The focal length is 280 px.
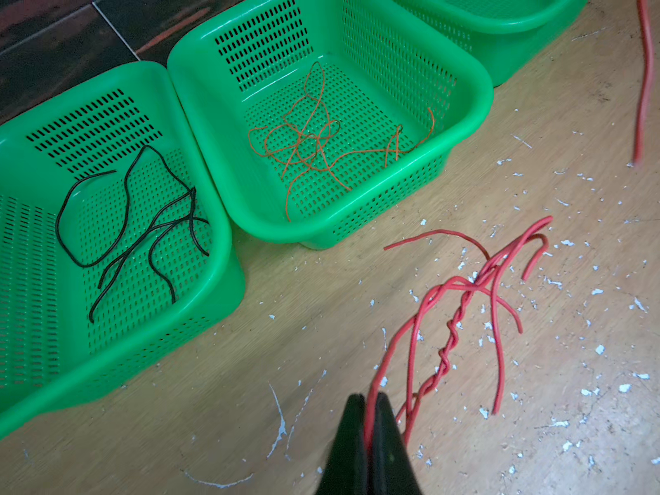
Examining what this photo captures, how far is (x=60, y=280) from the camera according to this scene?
388 millimetres

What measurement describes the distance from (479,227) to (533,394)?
15.4 cm

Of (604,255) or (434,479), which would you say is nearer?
(434,479)

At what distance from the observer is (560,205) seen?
0.269m

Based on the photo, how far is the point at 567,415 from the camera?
0.198m

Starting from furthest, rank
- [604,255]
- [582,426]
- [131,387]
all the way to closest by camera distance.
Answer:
1. [131,387]
2. [604,255]
3. [582,426]

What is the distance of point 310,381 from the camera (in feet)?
0.875

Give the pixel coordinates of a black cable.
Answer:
[127, 216]

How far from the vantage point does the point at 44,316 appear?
0.351 metres

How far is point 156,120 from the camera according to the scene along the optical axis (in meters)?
0.448

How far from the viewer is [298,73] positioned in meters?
0.468

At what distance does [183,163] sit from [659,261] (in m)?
0.579

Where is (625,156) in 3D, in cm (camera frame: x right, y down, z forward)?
(33.0, -9.5, 27.0)

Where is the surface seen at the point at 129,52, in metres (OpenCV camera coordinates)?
(-0.269, -0.249, 0.426)

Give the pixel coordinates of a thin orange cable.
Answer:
(308, 141)

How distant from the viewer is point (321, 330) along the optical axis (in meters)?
0.285

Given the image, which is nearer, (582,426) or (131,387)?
(582,426)

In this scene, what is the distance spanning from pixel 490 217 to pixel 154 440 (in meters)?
0.396

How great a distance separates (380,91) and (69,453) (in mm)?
520
